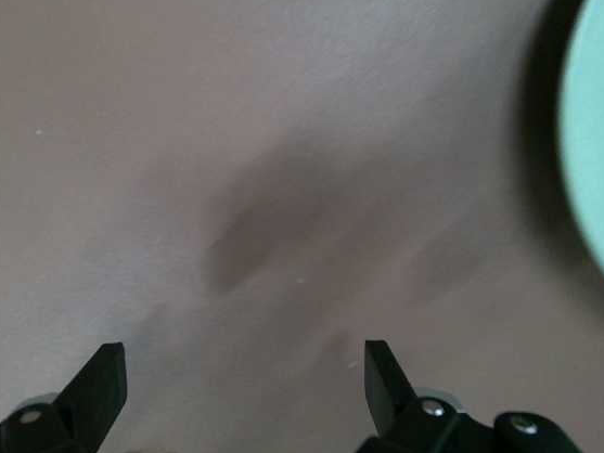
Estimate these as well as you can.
To bring the tool in line with the pale mint plate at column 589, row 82, nudge it right.
In the gripper frame, the vertical correction needed to align with the pale mint plate is 103 mm up.
